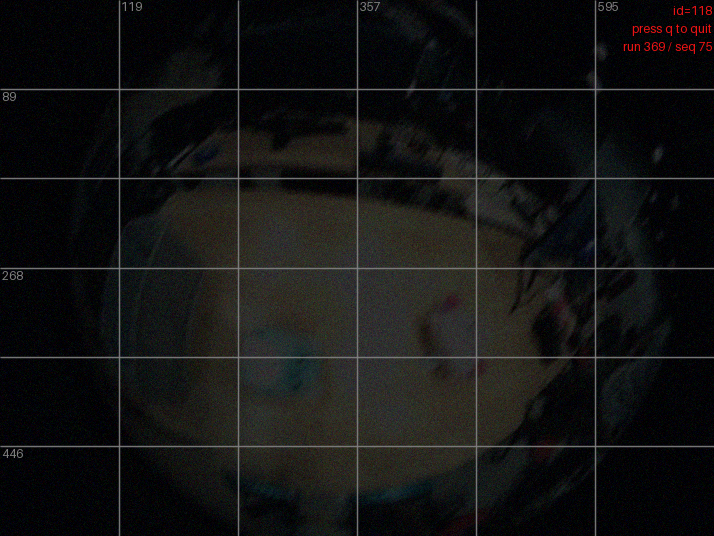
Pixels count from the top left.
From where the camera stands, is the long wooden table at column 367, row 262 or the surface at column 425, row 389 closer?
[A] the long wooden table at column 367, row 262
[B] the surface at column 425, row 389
[B]
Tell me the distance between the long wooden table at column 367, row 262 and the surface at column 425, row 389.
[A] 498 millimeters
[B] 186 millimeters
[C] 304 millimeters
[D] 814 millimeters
[C]
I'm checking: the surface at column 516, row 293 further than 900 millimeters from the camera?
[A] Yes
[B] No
[B]
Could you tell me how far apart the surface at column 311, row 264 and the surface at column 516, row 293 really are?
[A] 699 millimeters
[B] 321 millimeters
[A]
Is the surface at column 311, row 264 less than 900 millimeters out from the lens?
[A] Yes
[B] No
[A]
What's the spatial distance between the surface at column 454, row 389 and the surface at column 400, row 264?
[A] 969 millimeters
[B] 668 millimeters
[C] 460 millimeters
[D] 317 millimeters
[D]
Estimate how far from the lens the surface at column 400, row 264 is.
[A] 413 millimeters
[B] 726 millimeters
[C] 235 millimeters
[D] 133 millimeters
[A]
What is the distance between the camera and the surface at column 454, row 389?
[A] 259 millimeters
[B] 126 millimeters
[A]
